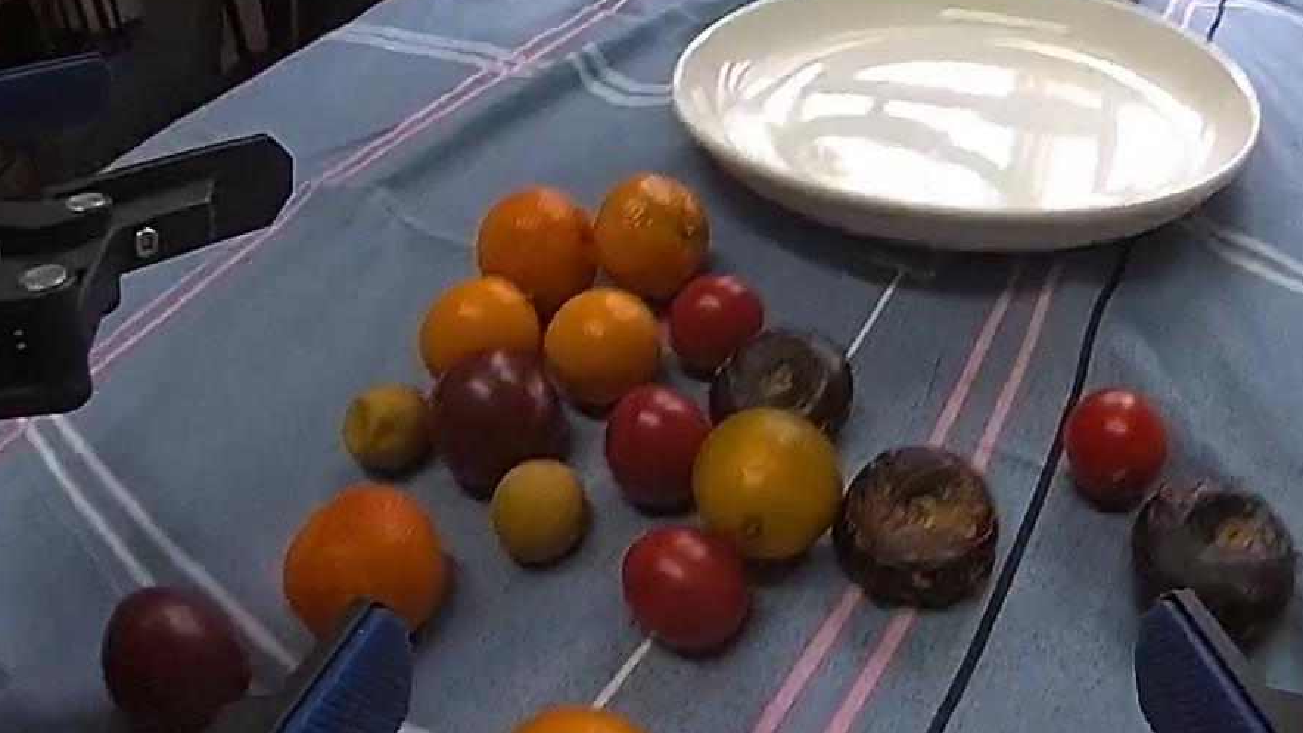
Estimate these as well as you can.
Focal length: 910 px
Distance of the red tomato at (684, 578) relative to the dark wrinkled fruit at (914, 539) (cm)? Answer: 5.6
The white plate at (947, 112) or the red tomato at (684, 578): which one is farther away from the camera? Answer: white plate
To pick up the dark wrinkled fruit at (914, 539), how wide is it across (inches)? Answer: 1.6
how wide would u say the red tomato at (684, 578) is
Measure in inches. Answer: 1.2
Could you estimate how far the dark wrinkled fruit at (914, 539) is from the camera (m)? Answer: 0.213
